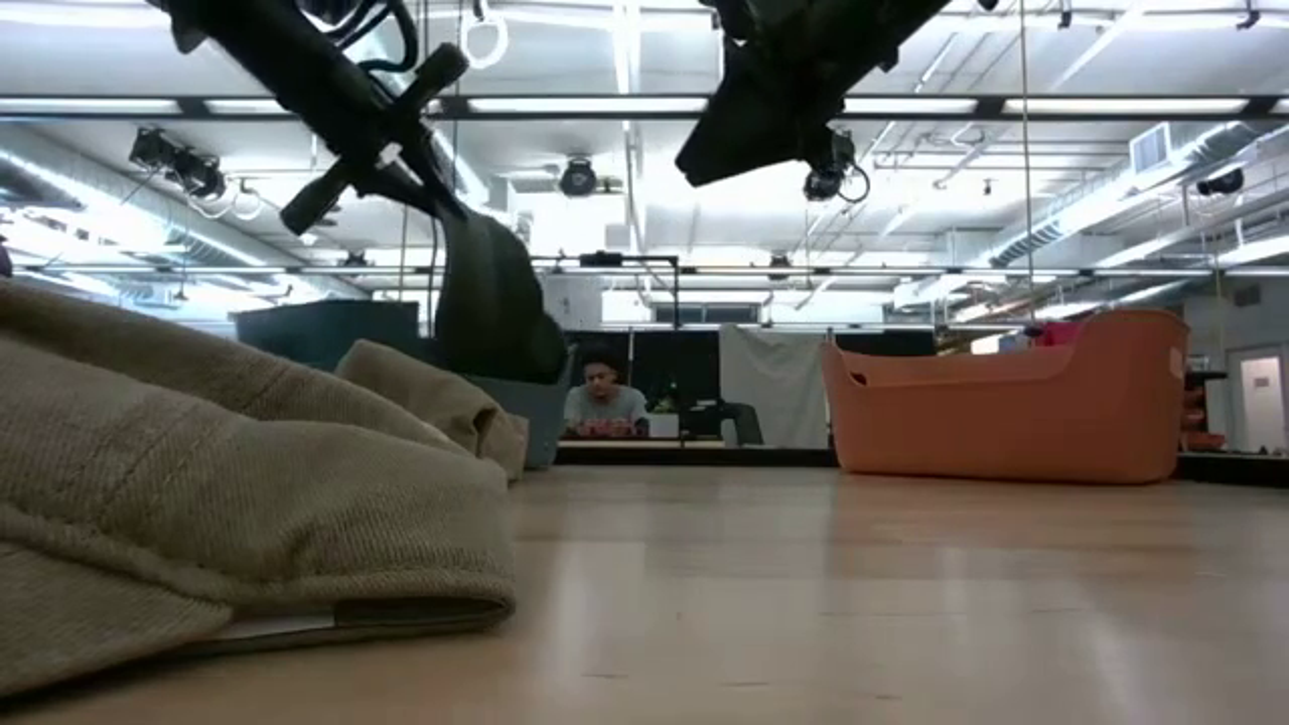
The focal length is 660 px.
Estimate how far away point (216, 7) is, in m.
0.420
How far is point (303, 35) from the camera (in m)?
0.442
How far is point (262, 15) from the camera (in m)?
0.428
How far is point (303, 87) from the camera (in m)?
0.447
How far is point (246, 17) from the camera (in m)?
0.425
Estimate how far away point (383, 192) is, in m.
0.488
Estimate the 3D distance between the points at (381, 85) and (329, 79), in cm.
5.1
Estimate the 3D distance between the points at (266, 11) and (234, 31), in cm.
2.4
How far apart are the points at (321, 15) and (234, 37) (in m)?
0.071
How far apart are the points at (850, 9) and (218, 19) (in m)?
0.396
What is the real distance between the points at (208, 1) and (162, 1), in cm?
6.0
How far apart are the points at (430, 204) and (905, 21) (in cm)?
34.9
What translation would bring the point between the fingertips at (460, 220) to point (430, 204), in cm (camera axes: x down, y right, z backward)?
-0.7, -1.7, 2.4
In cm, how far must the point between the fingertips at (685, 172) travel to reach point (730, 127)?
4.5
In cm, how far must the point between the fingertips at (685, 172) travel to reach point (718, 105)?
4.7
